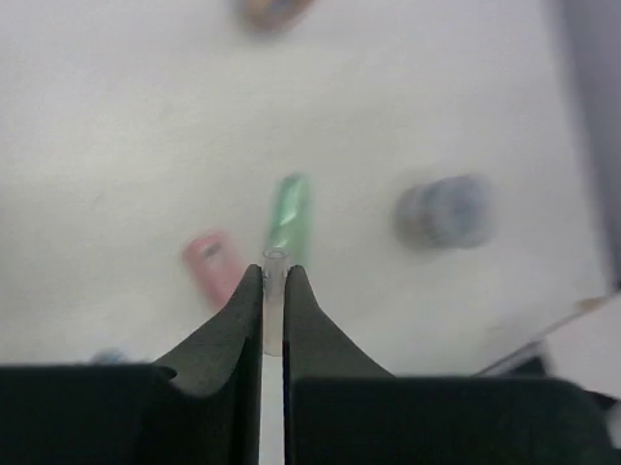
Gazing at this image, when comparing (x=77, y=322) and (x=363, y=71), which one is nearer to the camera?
(x=77, y=322)

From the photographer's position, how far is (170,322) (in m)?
0.322

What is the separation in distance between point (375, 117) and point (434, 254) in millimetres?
129

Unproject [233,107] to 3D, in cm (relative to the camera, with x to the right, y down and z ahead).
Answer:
(-5.4, -8.9, 35.4)

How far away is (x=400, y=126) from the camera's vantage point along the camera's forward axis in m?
0.431

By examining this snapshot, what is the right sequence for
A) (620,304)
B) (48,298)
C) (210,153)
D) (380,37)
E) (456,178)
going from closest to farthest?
(48,298), (210,153), (456,178), (380,37), (620,304)

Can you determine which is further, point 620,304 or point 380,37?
point 620,304

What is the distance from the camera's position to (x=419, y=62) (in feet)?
1.469

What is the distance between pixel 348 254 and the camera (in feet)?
1.296

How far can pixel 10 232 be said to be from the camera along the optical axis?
0.915 feet

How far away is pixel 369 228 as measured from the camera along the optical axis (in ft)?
1.336

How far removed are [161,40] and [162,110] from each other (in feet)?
0.156

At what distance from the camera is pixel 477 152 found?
0.478m

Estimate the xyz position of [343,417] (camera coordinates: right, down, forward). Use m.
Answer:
(0.002, 0.013, 0.035)

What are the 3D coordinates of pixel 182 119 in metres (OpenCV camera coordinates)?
(-0.086, -0.076, 0.334)

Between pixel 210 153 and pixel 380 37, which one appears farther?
pixel 380 37

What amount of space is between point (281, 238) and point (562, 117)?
37.7 centimetres

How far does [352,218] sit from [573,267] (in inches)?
11.54

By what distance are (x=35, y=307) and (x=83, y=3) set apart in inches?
7.40

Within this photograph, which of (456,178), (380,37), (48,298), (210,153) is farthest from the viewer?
(380,37)

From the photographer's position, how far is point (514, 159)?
505mm

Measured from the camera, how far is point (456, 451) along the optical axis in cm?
3.4

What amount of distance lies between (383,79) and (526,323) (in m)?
0.276
